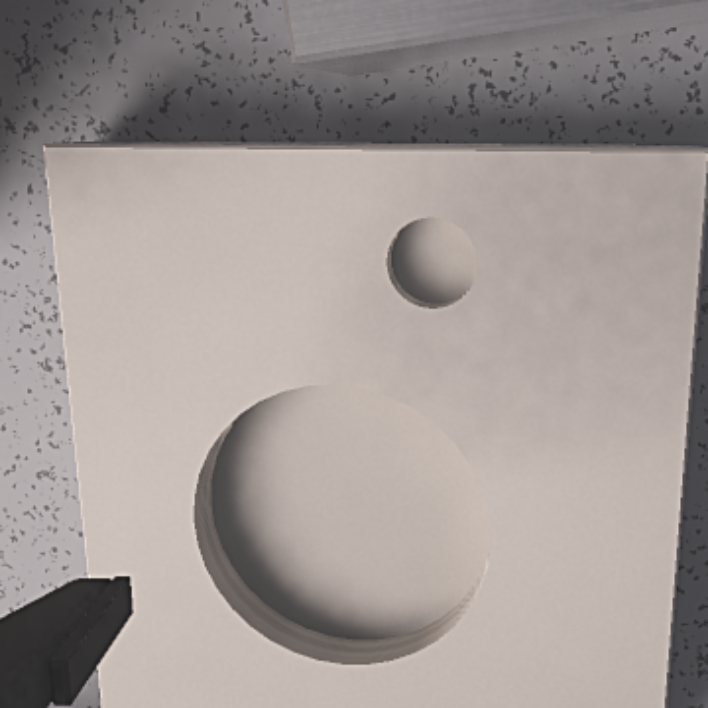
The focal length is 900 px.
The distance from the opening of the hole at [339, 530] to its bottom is 0.7cm.
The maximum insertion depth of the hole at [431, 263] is 0.3cm.
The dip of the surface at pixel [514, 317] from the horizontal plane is 0 deg.
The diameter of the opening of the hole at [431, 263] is 1.3cm.
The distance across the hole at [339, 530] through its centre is 4.7cm.
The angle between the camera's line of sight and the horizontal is 70 deg.
